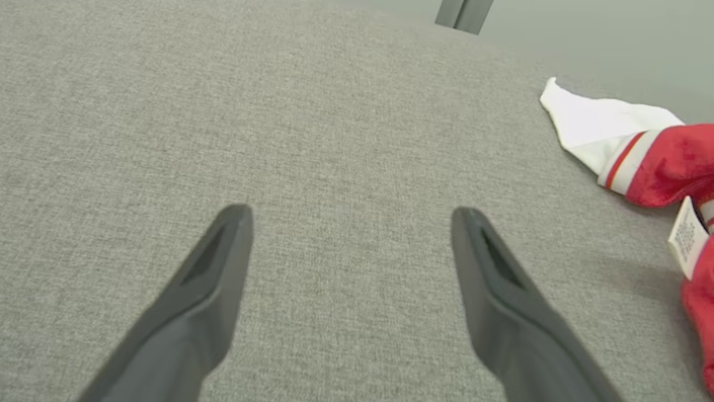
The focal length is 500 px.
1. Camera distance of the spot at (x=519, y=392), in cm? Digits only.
7.4
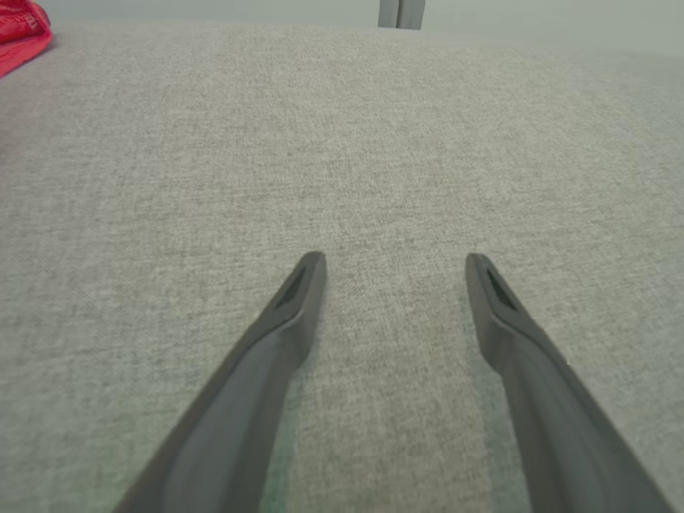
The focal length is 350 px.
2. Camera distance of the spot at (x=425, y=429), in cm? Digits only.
8.7
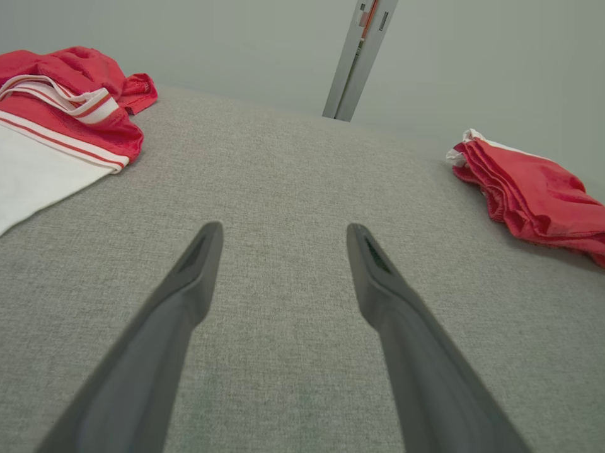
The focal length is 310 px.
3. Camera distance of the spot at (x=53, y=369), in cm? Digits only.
13.3
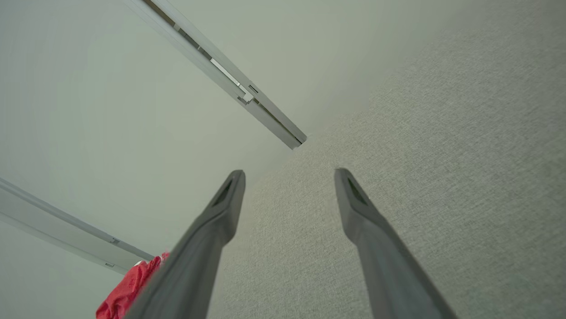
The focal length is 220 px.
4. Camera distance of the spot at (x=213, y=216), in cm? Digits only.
8.0
